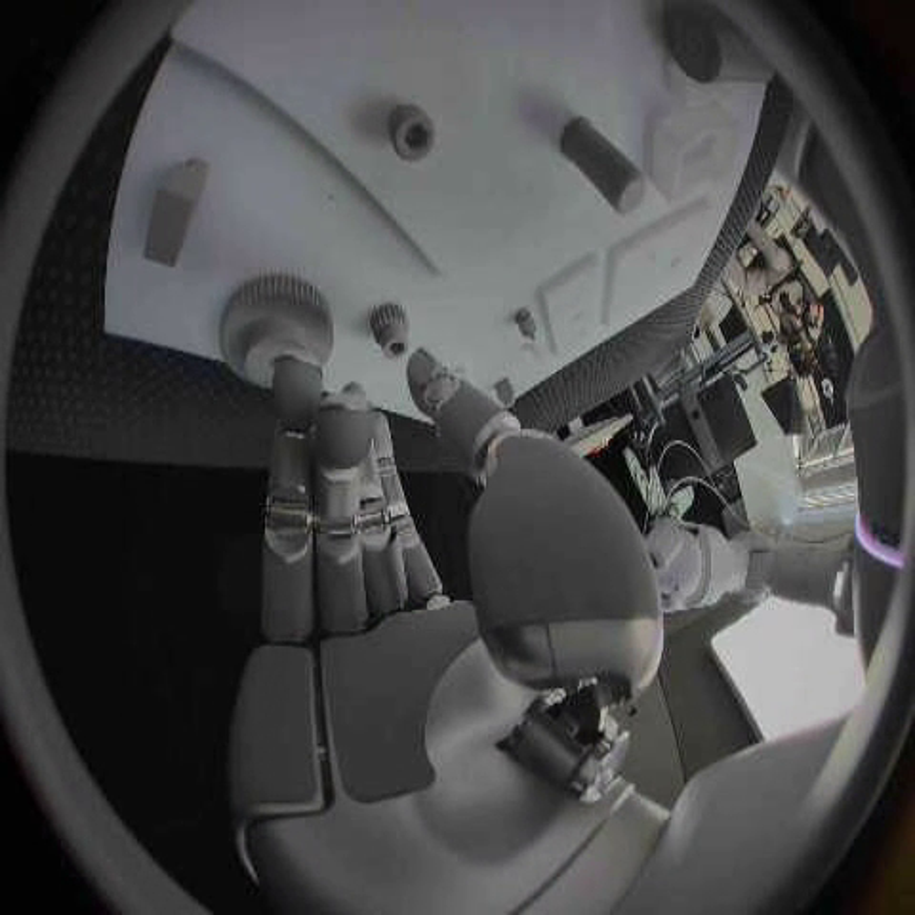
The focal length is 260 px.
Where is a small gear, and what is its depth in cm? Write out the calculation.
Pixel: (391, 330)
Endpoints: (388, 302), (388, 357)
Apparent span = 357 - 302 = 55 px
Real span ≈ 2.7 cm
Depth = focal length × real span / apparent span = 260 × 2.7 / 55 = 12.8 cm
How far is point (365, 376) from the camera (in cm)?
18.3
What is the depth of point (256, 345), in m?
0.094
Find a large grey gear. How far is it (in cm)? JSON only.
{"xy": [275, 321], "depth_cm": 9.3}
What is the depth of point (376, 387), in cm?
20.2
